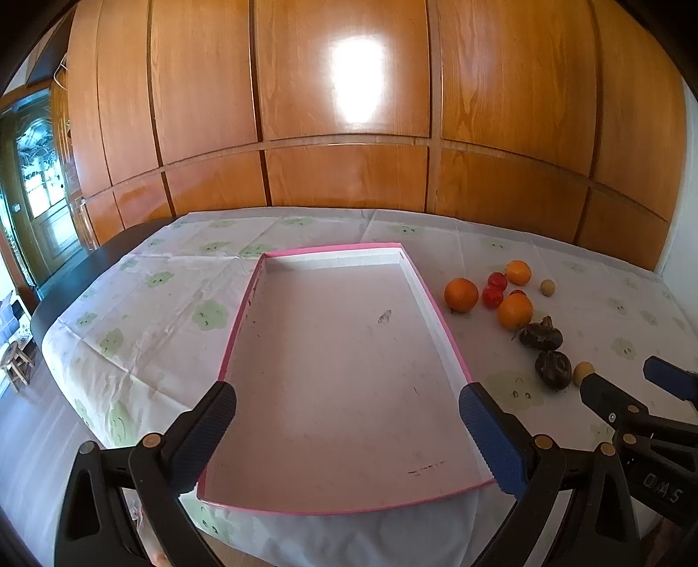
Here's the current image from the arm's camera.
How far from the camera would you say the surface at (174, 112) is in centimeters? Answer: 47.5 centimeters
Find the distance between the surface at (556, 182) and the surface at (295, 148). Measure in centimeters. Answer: 57.6 centimeters
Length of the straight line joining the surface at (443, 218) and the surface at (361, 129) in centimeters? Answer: 24.8 centimeters
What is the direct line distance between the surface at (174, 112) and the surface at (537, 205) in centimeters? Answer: 93.9 centimeters
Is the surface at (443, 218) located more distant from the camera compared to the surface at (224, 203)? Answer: No
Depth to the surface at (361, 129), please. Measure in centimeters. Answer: 45.7 centimeters
